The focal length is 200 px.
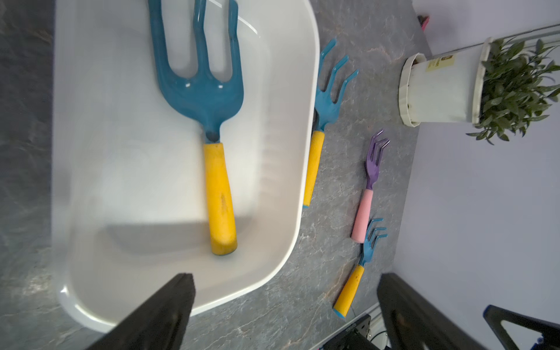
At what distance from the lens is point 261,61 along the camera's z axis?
0.214 meters

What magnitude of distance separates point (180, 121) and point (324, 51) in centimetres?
20.9

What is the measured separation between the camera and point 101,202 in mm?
146

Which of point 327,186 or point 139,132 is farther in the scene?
point 327,186

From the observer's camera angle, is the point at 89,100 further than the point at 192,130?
No

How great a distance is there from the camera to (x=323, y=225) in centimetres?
33.3

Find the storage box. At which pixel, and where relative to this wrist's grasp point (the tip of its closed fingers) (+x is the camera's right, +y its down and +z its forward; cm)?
[136,151], offset (-11.6, -6.6, 6.0)

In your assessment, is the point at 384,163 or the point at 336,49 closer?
the point at 336,49

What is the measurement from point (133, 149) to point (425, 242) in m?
0.731

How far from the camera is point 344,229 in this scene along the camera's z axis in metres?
0.380

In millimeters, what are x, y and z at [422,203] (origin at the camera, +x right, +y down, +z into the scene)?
(424, 88, 596)

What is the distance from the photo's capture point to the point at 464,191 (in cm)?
53.5

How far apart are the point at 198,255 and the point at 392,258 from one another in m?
0.594

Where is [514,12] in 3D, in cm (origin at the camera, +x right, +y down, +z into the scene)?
(54.5, -35.3, 46.0)

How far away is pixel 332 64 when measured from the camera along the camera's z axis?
29.8 cm

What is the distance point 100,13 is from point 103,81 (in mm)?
41

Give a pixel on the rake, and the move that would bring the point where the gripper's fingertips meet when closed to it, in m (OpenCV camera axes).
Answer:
(218, 181), offset (-0.058, -0.042, 0.083)

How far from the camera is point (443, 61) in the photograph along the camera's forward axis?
0.422 m

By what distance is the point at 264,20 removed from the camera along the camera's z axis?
0.187 metres
